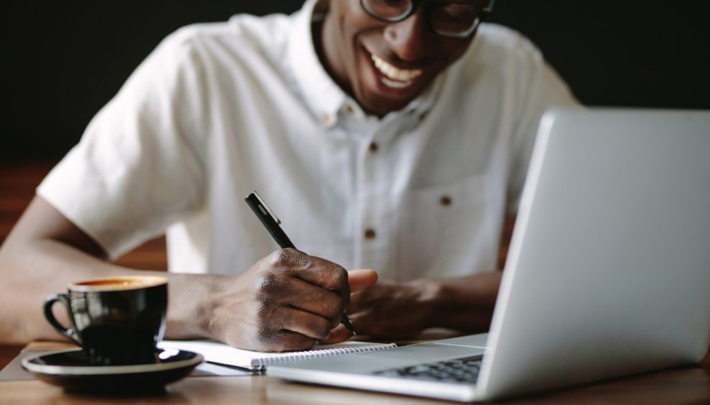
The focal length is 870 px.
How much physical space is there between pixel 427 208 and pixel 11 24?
5.02 ft

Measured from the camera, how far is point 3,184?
242cm

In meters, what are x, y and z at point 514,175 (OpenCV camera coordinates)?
(0.36, -0.06, 1.93)

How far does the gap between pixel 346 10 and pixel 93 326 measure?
0.89 metres

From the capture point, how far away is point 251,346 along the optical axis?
1.10 metres

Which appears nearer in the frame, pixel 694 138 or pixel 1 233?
pixel 694 138

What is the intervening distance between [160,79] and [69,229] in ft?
1.11

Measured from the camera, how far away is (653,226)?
86 cm

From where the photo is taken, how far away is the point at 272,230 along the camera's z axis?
116 centimetres

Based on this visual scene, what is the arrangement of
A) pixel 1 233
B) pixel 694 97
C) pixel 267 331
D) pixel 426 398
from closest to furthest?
pixel 426 398
pixel 267 331
pixel 1 233
pixel 694 97

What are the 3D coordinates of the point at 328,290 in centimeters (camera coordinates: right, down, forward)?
(-3, 11, 108)

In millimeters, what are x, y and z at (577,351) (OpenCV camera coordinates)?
(219, 147, 860)

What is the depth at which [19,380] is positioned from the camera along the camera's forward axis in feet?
3.13

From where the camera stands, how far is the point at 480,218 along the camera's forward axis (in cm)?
184

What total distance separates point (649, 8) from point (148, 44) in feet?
5.44

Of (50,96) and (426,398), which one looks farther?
(50,96)

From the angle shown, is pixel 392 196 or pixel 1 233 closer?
pixel 392 196

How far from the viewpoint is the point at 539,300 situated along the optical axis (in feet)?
2.53

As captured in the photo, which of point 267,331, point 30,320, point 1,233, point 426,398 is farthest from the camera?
point 1,233

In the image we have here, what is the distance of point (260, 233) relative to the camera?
1.73m

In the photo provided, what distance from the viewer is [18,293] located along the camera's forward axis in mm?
1342

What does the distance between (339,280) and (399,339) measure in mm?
224

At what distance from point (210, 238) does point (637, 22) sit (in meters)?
1.86
